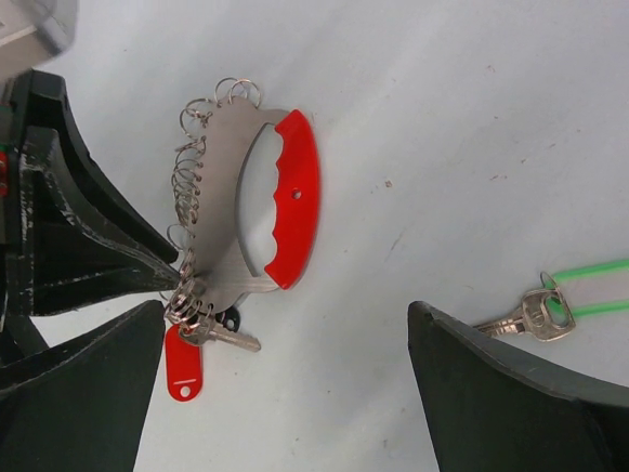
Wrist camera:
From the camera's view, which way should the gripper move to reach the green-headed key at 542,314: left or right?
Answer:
Right.
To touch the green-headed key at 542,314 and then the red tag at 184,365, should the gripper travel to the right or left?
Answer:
Left.
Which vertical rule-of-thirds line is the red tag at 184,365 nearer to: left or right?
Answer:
Left.
